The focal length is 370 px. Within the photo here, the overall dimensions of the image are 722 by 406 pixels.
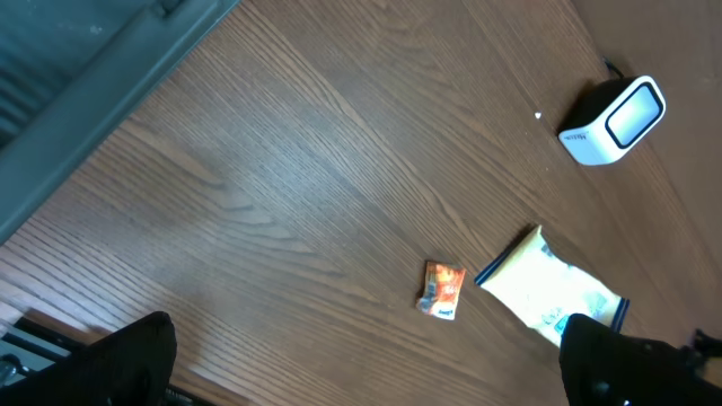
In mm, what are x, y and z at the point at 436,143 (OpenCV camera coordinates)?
(97, -81, 490)

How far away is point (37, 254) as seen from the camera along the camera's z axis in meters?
0.330

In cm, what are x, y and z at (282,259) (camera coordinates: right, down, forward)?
(-9.3, 6.4, 42.4)

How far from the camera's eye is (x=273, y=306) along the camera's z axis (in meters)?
0.427

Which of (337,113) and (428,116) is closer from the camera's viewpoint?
(337,113)

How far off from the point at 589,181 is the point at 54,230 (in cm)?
73.8

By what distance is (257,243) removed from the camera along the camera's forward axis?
410mm

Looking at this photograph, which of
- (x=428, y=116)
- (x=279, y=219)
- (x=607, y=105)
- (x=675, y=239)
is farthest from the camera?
(x=675, y=239)

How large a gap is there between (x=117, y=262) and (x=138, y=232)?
0.111 feet

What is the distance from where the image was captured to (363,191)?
17.93 inches

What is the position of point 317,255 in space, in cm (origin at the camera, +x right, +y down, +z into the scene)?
(-5.5, 6.1, 44.1)

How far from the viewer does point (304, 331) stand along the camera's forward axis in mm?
446

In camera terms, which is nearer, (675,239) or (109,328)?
(109,328)

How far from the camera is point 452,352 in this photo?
0.549m

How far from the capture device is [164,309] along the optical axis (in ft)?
1.245

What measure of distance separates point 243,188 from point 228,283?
0.347ft

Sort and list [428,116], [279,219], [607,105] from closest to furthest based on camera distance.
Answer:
1. [279,219]
2. [428,116]
3. [607,105]

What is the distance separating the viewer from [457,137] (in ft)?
1.648

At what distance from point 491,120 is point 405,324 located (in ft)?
1.028

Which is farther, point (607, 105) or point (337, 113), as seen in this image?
point (607, 105)

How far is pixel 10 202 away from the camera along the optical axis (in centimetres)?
31.2

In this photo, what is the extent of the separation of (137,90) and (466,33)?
1.308 feet
